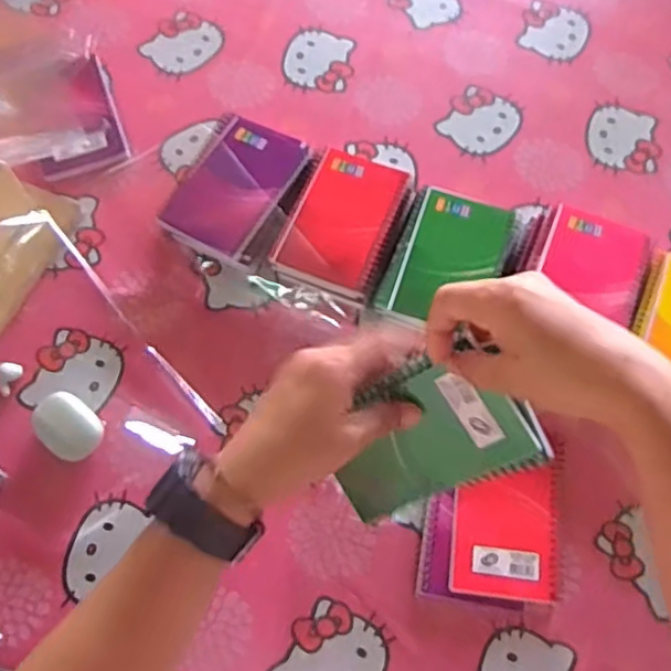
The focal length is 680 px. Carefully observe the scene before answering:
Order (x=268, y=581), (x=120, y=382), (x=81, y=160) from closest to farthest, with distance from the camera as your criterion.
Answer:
(x=268, y=581)
(x=120, y=382)
(x=81, y=160)

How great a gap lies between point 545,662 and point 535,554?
0.249 feet

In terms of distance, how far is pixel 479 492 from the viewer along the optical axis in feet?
1.753

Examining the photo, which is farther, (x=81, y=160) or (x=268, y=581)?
(x=81, y=160)

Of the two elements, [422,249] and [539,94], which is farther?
[539,94]

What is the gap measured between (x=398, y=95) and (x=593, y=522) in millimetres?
444

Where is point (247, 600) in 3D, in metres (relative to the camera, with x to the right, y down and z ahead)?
(-0.066, 0.199, 0.512)

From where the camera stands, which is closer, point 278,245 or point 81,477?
point 81,477

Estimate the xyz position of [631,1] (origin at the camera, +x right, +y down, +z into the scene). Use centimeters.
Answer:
(32.9, -37.1, 75.8)

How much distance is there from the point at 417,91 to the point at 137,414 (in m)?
0.421

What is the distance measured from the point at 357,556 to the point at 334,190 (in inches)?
12.43

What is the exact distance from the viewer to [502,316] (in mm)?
340

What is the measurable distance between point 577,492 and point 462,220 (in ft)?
0.822

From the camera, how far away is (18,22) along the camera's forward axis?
70.6 cm

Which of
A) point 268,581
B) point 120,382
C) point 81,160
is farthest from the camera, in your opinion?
point 81,160

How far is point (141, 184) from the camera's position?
64.6cm

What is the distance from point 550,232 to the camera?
596mm

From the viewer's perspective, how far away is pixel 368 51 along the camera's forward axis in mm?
716

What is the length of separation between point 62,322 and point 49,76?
0.263 meters

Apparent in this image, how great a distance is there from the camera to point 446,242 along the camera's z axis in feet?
1.968

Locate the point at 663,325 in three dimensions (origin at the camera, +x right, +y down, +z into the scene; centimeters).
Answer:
(27.1, -0.9, 56.2)

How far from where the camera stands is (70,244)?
23.84 inches

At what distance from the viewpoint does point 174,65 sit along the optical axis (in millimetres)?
700
